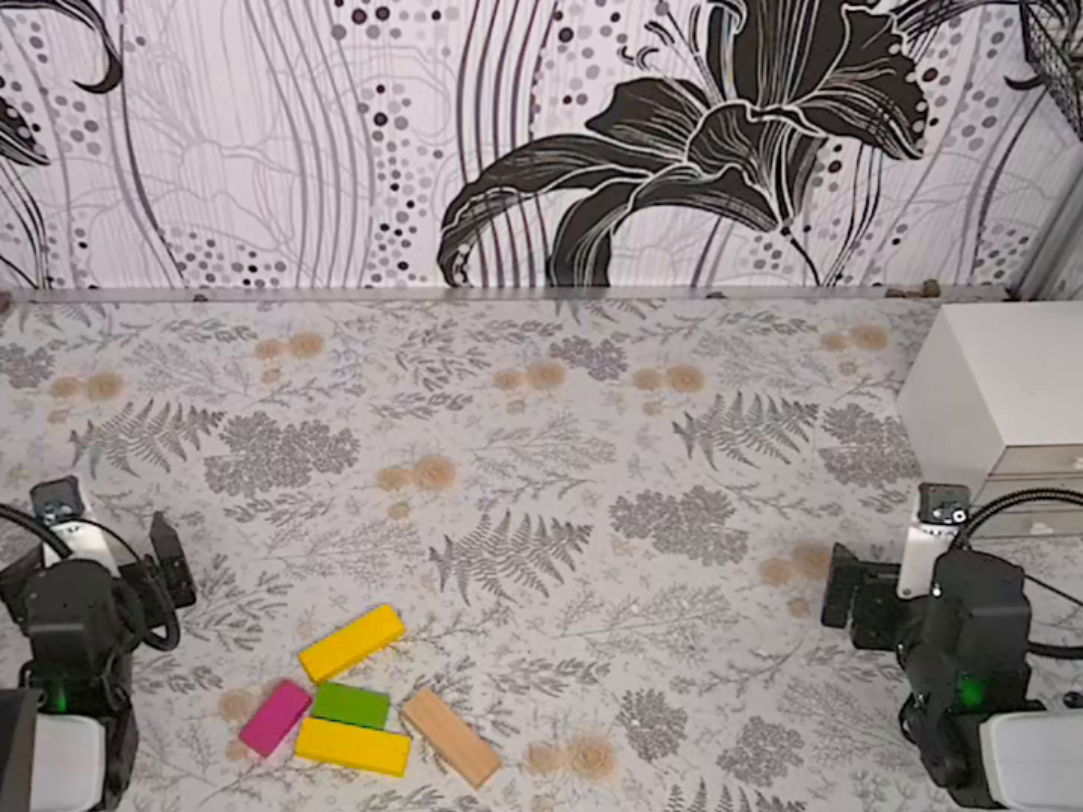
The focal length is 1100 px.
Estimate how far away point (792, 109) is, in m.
1.107
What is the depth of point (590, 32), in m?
1.036
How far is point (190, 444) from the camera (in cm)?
110.9
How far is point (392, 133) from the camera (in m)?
1.121
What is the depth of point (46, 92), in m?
1.073
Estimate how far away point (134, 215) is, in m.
1.194
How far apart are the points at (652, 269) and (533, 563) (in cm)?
41.5
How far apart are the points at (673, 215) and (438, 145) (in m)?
0.270
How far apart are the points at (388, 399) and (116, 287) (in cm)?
36.5
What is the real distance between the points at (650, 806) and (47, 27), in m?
0.867
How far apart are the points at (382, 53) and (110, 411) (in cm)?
45.3
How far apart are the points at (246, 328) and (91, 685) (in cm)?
54.4
